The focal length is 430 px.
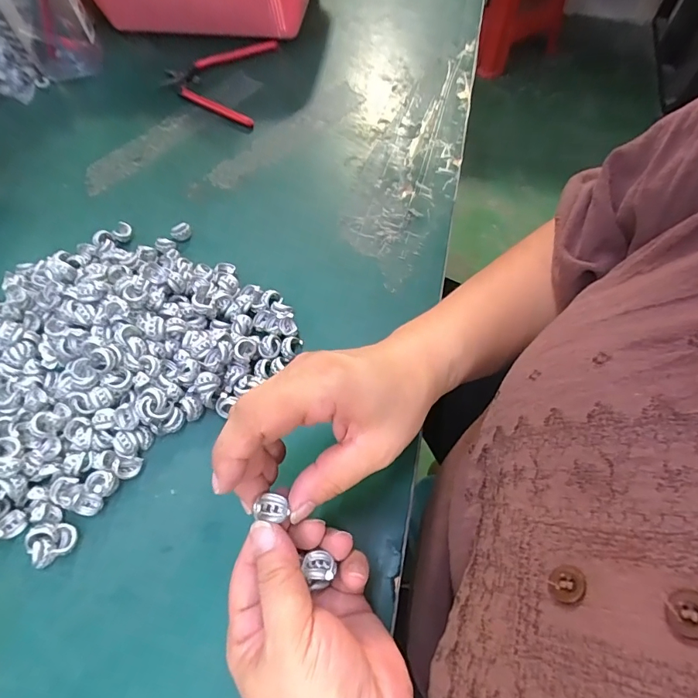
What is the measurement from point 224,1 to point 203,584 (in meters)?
0.573

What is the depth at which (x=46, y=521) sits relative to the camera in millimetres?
274

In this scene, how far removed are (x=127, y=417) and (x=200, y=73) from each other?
1.378 ft

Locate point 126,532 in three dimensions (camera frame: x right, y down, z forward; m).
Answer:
(-0.144, 0.119, 0.281)

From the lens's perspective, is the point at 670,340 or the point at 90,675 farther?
the point at 90,675

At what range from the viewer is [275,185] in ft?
1.392

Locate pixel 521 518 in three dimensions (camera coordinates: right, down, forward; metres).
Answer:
(0.073, 0.072, 0.183)

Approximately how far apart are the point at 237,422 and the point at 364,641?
12.2 cm

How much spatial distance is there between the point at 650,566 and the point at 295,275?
1.021 ft

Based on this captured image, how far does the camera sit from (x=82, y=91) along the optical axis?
509 millimetres

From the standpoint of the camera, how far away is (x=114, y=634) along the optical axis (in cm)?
25.5

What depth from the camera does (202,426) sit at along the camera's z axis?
30.8cm

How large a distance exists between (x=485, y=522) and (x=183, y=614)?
0.188m

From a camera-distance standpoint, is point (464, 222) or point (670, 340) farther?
point (464, 222)

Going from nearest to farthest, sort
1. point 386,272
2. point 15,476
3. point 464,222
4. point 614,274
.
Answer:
1. point 614,274
2. point 15,476
3. point 386,272
4. point 464,222

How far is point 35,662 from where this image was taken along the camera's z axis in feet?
0.822

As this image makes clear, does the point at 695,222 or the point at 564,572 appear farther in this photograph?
the point at 695,222

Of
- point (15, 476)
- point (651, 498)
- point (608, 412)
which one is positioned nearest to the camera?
point (651, 498)

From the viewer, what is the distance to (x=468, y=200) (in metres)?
1.375

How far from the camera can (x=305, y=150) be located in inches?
17.59

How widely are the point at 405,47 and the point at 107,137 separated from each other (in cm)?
36.5

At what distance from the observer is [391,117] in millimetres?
473

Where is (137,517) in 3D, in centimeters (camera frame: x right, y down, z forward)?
(-13.9, 11.1, 28.5)
